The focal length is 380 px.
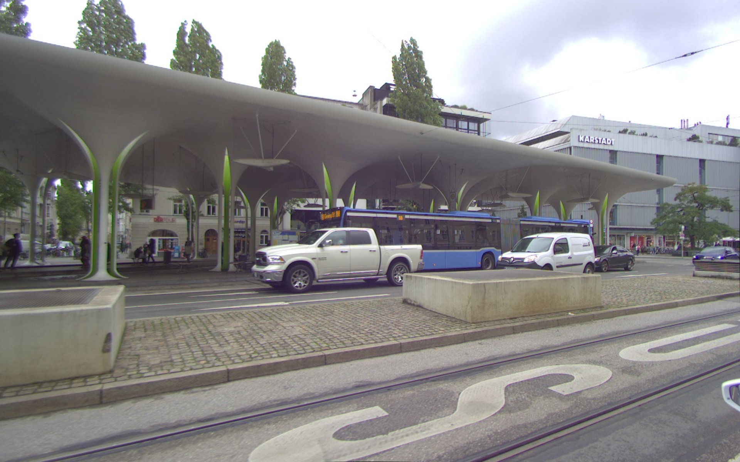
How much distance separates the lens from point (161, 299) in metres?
9.20

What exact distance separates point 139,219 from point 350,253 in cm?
4226

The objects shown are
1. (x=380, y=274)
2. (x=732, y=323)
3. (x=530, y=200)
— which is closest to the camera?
(x=732, y=323)

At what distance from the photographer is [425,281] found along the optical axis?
286 inches

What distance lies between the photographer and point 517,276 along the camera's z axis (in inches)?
269

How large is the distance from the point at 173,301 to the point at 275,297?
2259mm

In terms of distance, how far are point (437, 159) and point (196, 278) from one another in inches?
618

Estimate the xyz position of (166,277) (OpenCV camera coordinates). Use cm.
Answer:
(-769, 158, 1416)

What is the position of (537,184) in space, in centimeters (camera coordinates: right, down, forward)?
(1459, -422, 3370)

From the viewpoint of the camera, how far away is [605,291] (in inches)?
377

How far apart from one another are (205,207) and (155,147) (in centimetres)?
2029

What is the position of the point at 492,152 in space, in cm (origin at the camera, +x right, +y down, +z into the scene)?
(676, -441, 2141)

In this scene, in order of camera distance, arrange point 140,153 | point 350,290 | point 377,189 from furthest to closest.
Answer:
point 377,189 > point 140,153 > point 350,290

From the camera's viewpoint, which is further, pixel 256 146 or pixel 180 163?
pixel 180 163

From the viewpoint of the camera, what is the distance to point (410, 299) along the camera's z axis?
301 inches

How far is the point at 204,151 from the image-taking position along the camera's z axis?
1950 cm

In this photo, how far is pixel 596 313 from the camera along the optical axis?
741cm

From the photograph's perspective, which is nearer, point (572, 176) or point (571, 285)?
point (571, 285)

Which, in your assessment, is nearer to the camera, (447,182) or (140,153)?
(447,182)

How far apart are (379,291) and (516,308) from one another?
424cm

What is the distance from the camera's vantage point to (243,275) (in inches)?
614

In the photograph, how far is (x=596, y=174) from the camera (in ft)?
100

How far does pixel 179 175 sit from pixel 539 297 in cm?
3305
